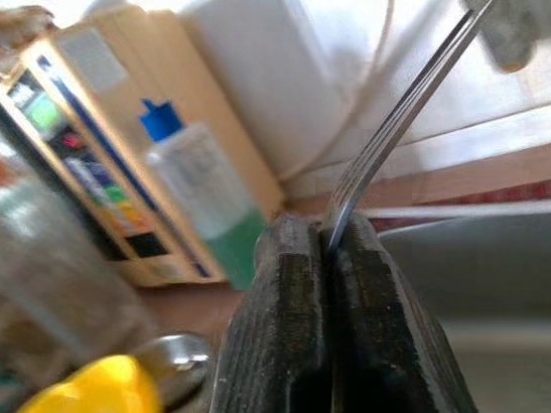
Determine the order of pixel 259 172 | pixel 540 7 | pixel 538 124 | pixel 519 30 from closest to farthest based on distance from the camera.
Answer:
1. pixel 519 30
2. pixel 540 7
3. pixel 538 124
4. pixel 259 172

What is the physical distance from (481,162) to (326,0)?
218 mm

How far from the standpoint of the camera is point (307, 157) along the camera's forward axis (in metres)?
0.493

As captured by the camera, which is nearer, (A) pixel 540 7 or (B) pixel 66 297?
(A) pixel 540 7

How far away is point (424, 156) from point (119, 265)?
0.378 meters

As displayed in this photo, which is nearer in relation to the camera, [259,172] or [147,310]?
[147,310]

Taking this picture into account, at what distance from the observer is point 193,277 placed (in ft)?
1.418

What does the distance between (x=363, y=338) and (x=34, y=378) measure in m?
0.478

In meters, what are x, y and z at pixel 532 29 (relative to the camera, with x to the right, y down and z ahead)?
(0.207, -0.143, 0.320)

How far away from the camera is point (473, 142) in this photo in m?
0.393

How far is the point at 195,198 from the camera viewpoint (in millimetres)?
342

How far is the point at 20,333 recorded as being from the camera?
0.412m

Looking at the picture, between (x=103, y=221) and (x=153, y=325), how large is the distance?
129 mm

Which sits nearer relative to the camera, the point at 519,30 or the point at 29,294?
the point at 519,30

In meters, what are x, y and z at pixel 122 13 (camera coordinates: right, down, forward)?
(-0.140, -0.177, 0.370)

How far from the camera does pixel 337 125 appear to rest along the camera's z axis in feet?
1.476

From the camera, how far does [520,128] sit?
14.42 inches

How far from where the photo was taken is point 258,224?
0.368 meters

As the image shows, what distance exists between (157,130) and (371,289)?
304mm

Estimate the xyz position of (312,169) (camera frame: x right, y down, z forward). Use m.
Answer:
(0.046, -0.046, 0.500)

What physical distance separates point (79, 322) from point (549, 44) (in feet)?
1.594

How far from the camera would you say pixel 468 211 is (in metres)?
0.344

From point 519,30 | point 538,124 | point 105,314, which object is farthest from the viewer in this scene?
point 105,314
